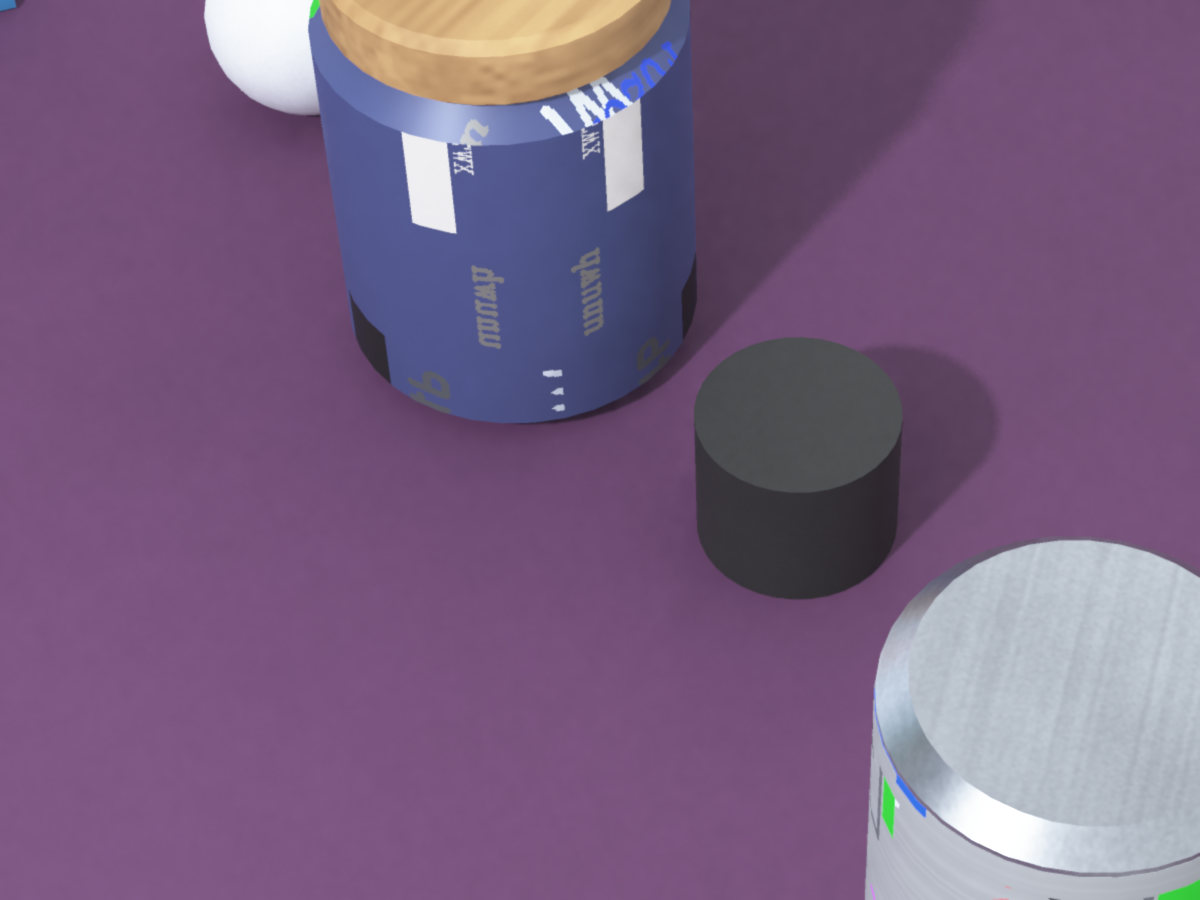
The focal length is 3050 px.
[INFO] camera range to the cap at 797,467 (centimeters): 54.5
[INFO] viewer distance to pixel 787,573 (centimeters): 55.8
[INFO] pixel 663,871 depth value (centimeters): 52.6
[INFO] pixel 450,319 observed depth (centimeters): 56.9
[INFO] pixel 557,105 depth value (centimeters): 53.3
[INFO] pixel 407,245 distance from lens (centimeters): 55.9
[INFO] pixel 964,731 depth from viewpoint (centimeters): 37.9
